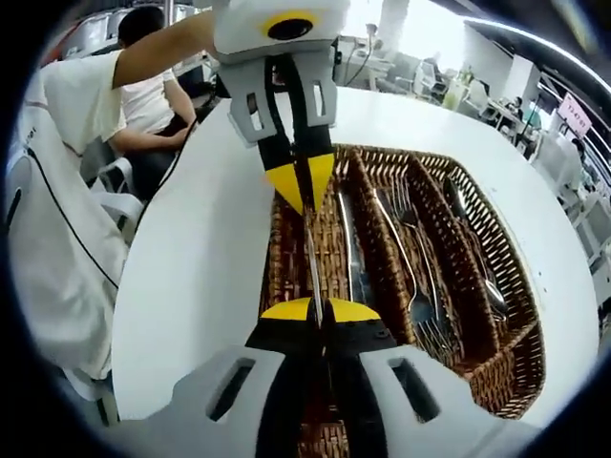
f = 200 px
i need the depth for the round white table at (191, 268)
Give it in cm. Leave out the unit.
16.7
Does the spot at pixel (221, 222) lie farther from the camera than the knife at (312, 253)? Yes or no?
Yes
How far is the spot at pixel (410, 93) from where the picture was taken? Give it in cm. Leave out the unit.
227.8
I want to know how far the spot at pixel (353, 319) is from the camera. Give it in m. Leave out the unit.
0.081
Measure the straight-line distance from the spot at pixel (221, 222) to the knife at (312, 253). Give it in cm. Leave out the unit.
11.8
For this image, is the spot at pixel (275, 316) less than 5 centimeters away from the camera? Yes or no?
No
